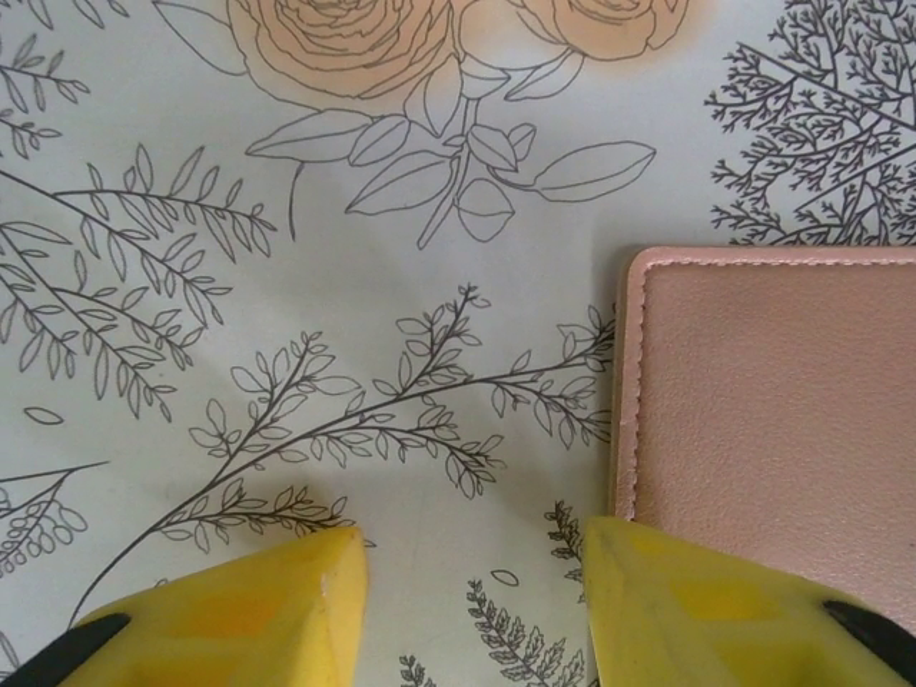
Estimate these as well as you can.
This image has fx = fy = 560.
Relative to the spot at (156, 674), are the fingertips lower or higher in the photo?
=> higher
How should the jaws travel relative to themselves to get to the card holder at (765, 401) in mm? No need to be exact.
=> right 49 / up 22 / forward 11
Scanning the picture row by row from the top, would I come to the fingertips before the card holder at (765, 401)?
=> no
